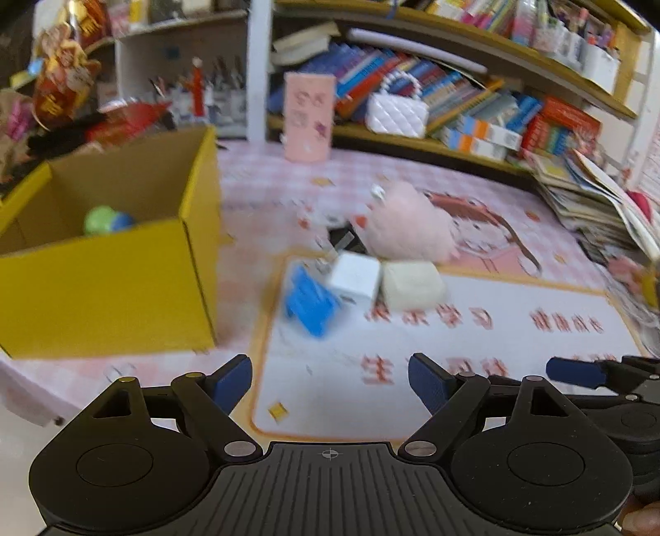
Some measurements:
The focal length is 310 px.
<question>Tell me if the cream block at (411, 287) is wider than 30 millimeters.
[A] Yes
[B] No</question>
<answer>A</answer>
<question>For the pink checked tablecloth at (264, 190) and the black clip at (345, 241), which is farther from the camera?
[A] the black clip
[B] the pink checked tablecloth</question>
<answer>B</answer>
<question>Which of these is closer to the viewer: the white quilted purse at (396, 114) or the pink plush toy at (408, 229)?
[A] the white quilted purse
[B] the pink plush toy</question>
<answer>B</answer>
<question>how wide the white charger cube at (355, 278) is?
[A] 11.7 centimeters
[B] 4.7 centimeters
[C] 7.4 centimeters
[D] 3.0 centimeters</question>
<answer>B</answer>
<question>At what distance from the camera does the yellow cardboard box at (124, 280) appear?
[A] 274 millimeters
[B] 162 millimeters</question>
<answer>B</answer>
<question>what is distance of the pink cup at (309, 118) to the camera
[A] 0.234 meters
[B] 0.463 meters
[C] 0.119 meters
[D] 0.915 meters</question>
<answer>B</answer>
